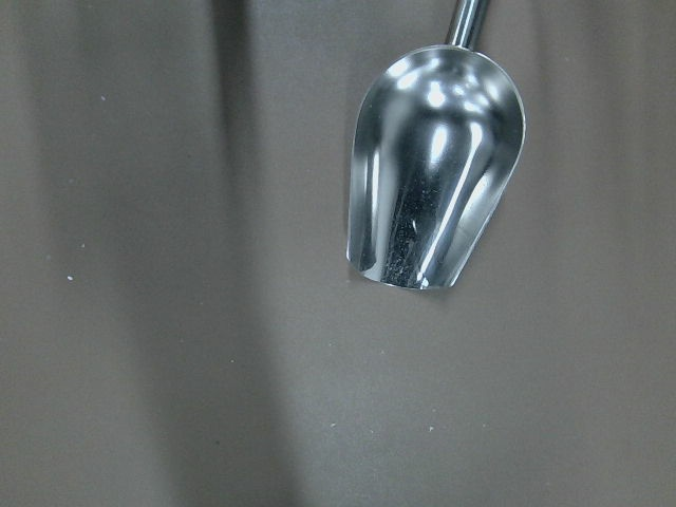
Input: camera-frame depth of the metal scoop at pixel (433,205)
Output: 29.9 cm from the camera.
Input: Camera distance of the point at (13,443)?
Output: The depth is 32.9 cm.
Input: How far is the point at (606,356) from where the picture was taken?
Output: About 33.2 cm.
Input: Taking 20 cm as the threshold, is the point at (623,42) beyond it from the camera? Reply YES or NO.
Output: YES
